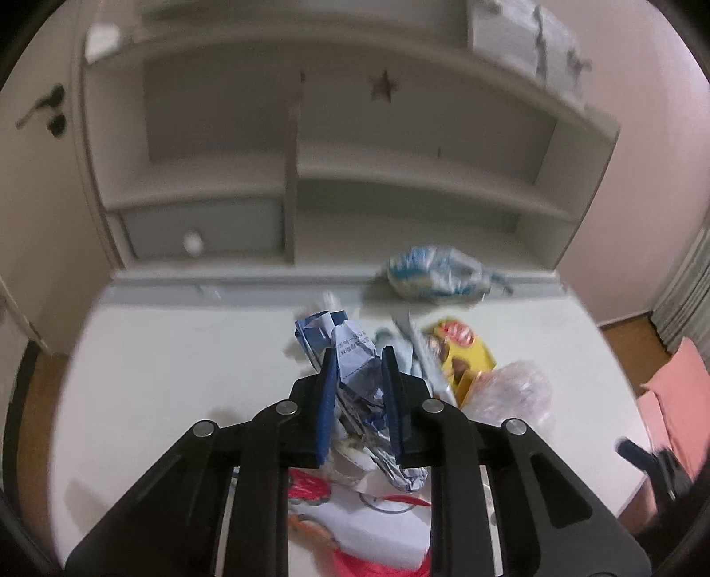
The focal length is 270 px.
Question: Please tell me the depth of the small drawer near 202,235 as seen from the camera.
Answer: I'd say 29.8 cm.

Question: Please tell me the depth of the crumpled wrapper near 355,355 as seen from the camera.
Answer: I'd say 14.1 cm.

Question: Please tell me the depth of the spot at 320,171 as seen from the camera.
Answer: I'd say 26.9 cm.

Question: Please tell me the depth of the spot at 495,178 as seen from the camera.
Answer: I'd say 39.8 cm.

